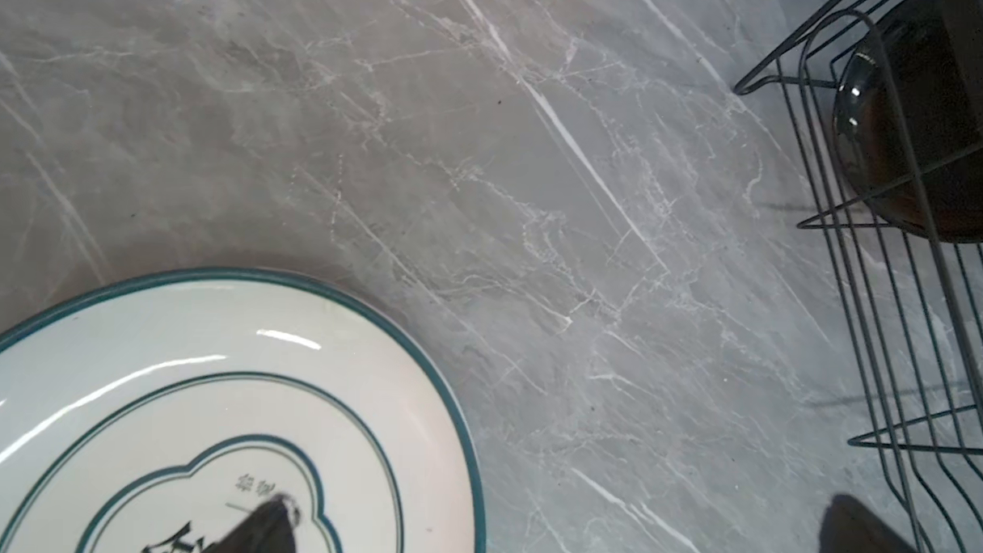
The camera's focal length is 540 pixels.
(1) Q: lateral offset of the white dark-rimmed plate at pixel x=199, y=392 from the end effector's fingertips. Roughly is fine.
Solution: Approximately 12 cm left.
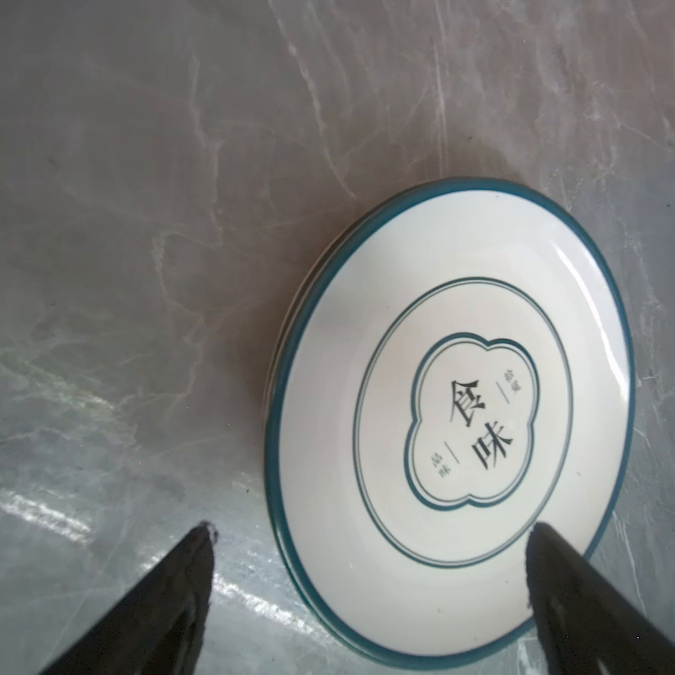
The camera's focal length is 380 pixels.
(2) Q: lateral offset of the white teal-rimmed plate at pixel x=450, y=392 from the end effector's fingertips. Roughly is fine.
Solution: Approximately 3 cm right.
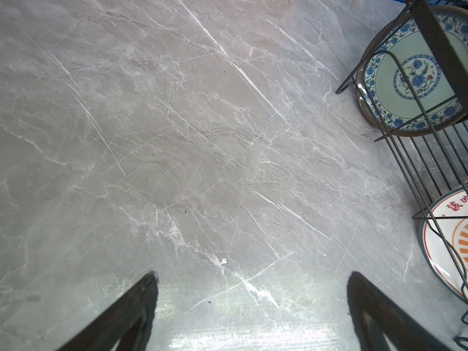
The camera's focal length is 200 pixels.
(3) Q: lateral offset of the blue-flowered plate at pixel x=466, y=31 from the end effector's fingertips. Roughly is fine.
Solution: Approximately 24 cm right.
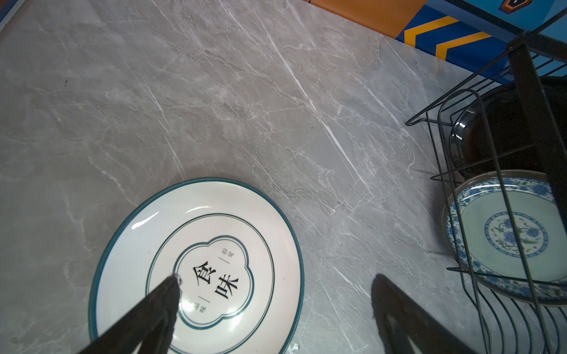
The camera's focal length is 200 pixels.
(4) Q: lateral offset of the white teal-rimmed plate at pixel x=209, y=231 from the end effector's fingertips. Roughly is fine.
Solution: Approximately 7 cm left.
